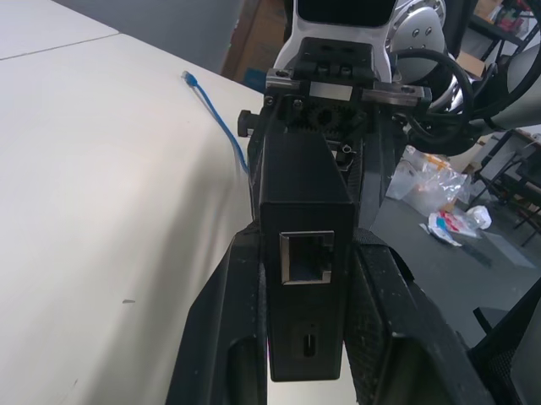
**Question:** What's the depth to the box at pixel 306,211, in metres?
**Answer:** 0.072 m

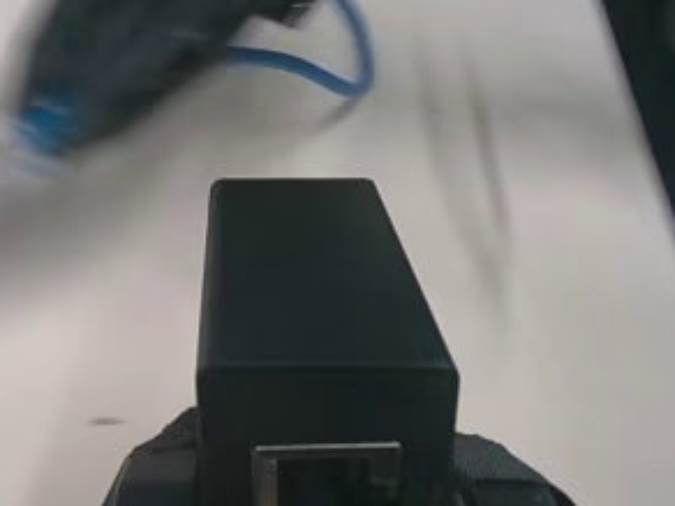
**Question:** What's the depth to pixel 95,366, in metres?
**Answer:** 0.201 m

